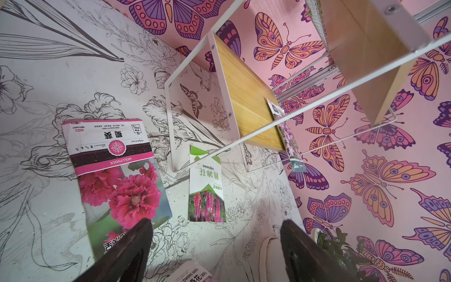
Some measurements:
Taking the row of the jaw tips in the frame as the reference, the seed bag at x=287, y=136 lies above it.
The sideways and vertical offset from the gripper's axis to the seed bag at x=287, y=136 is 16.3 centimeters right and 7.6 centimeters down.
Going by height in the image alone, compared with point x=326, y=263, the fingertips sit higher.
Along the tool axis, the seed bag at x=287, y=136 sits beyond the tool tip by 26.9 centimeters.
